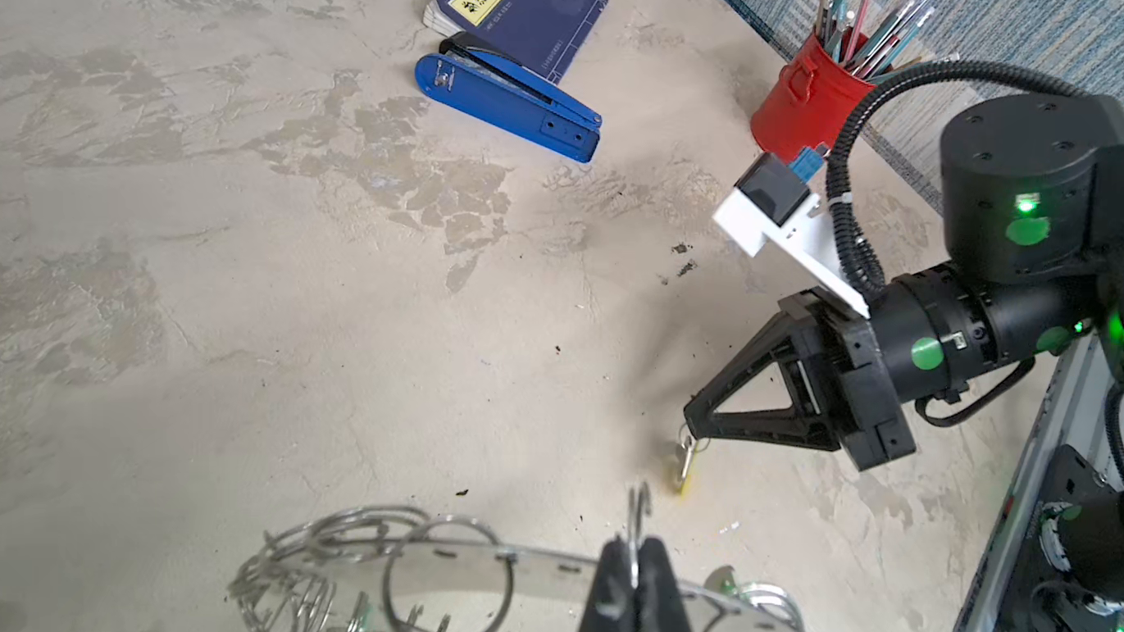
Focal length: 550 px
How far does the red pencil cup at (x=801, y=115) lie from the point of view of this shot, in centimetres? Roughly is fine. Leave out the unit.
55
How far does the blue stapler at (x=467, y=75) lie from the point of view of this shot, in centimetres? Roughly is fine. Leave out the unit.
44
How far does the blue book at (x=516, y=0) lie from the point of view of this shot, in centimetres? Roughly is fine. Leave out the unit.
55
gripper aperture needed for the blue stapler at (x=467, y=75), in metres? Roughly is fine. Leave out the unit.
0.05
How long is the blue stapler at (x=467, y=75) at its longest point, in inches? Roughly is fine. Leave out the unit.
6
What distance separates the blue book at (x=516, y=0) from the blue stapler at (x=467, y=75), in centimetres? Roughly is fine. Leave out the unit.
15
